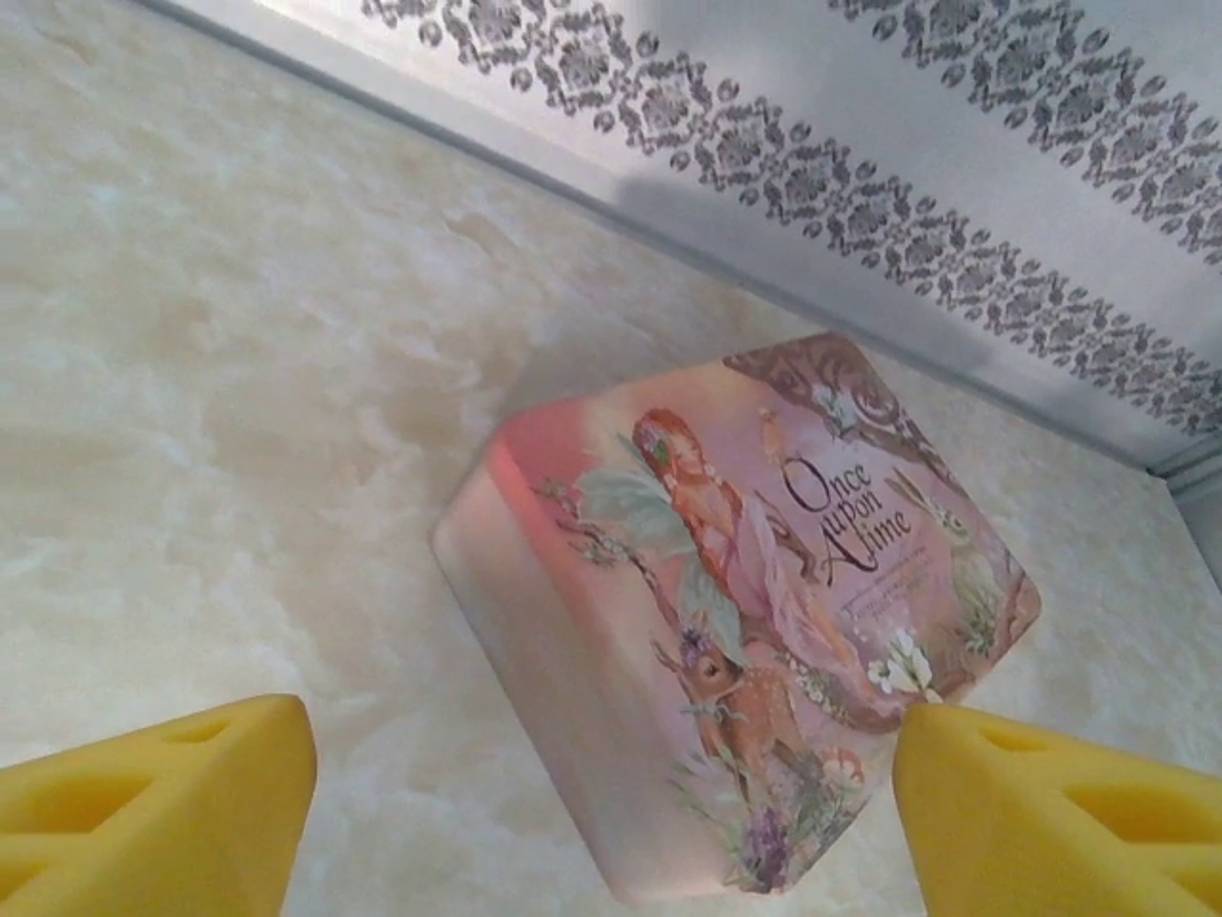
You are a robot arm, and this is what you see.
The physical width of the illustrated lid at [764, 574] comes out to 0.18 metres.
Seen from the camera, the illustrated lid at [764, 574] lies at a depth of 0.29 metres.
